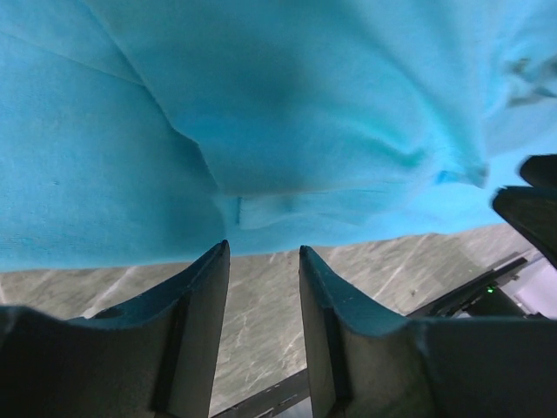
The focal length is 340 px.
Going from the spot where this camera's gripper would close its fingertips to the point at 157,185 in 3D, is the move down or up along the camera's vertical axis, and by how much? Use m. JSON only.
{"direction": "up", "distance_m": 0.027}

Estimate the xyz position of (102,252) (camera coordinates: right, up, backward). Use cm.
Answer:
(-7.1, -1.7, -13.6)

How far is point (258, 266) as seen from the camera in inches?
8.03

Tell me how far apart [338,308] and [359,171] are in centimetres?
7.8

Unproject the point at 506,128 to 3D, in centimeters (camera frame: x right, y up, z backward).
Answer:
(14.9, 5.4, -21.9)

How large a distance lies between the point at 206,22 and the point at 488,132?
196mm

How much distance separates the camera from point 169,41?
3.54 inches

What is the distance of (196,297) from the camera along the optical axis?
9.1 cm

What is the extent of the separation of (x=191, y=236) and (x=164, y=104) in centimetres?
6.6

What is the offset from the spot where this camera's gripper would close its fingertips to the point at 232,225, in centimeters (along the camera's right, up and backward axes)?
(-1.5, 1.1, -0.9)

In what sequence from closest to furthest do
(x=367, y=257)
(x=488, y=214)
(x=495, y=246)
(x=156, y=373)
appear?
(x=156, y=373) < (x=367, y=257) < (x=488, y=214) < (x=495, y=246)

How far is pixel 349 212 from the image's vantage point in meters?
0.182

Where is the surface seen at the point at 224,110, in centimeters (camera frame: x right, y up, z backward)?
(-1.7, 3.3, -11.0)

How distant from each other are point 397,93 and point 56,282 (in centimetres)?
15.7

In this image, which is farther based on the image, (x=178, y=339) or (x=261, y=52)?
(x=261, y=52)

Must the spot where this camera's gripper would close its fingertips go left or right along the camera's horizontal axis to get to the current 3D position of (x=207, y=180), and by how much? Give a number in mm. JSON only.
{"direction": "left", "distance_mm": 22}

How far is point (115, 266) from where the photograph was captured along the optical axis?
0.143m

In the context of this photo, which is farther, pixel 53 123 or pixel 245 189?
pixel 245 189

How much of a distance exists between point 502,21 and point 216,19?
117mm

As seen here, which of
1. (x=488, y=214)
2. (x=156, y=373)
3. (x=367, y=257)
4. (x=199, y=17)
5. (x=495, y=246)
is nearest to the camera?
(x=156, y=373)

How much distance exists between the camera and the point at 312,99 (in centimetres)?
11.9

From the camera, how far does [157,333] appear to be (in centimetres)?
6.3

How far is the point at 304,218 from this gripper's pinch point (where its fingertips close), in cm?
3.6

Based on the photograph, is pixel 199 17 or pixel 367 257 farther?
pixel 367 257

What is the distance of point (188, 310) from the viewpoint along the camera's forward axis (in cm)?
8.3

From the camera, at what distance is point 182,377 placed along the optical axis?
0.261ft

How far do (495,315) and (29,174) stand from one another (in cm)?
57.6
